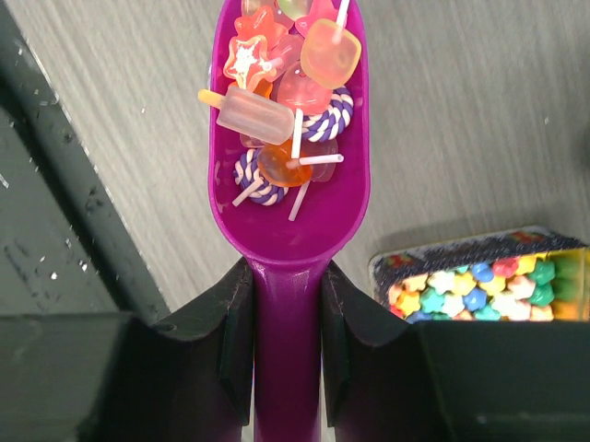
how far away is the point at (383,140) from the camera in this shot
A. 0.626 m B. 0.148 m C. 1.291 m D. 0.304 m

D. 0.304 m

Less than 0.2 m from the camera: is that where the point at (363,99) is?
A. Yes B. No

A. Yes

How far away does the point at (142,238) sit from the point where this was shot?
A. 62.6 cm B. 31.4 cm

B. 31.4 cm

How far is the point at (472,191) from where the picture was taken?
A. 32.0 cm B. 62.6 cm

A. 32.0 cm

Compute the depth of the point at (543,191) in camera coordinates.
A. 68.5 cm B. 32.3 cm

B. 32.3 cm

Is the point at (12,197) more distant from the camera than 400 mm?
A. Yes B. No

B. No

